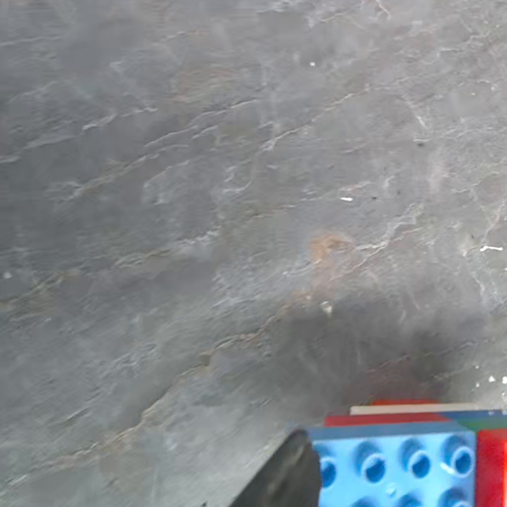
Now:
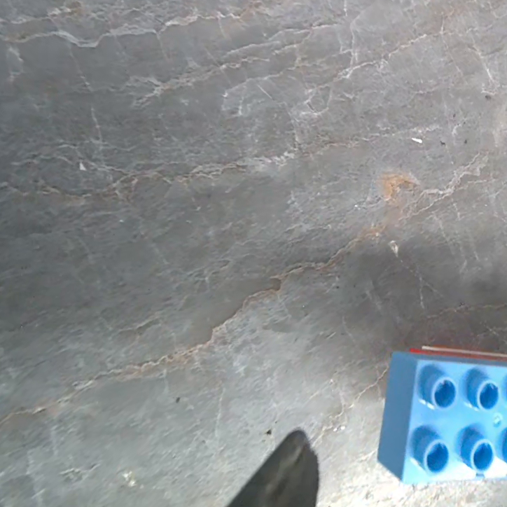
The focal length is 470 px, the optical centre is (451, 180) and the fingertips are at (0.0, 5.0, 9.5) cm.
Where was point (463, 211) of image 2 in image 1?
[400, 261]
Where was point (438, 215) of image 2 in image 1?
[373, 269]
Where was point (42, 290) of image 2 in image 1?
out of view
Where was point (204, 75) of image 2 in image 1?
[124, 170]
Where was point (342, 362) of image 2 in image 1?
[278, 427]
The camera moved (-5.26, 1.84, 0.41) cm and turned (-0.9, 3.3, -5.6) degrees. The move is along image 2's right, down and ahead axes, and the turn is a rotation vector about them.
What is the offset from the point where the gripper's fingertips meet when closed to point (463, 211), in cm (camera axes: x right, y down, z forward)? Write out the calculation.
In image 1: (400, 261)
Lens distortion: small
With the camera's turn undone = (400, 261) rotated by (0.9, -3.3, 5.6) degrees = (365, 247)
Parallax in x = 365 − 463 = -98 px
Pixels from centre = 365 − 451 = -86 px
Depth = (focal length × move right − pixels from centre × move ahead) / parallax = (470 × (-5.26) − (-86) × 0.41) / (-98) = (-2472.2 − (-35.26)) / (-98) = -2436.94 / (-98) = 24.9 cm
Right of the camera ≈ 0.7 cm
Down from the camera ≈ 1.5 cm
From the fingertips = (right, down, depth) − fingertips = (0.7, 1.5, 24.9) − (0.0, 5.0, 9.5) = (0.7, -3.5, 15.4) cm
Is that point where the fingertips would close? no
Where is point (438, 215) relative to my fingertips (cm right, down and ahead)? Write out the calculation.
In image 1: (373, 269)
Lens distortion: small
With the camera's turn undone = (373, 269) rotated by (0.9, -3.3, 5.6) degrees = (337, 253)
Parallax in x = 337 − 438 = -101 px
Pixels from centre = 337 − 451 = -114 px
Depth = (focal length × move right − pixels from centre × move ahead) / parallax = (470 × (-5.26) − (-114) × 0.41) / (-101) = (-2472.2 − (-46.74)) / (-101) = -2425.46 / (-101) = 24.0 cm
Right of the camera = (x − centre x) × depth / focal length = (438 − 451) × 24.0 / 470 = -0.7 cm
Down from the camera = (y − centre y) × depth / focal length = (215 − 180) × 24.0 / 470 = 1.8 cm
From the fingertips = (right, down, depth) − fingertips = (-0.7, 1.8, 24.0) − (0.0, 5.0, 9.5) = (-0.7, -3.2, 14.5) cm
Is that point where the fingertips would close? no
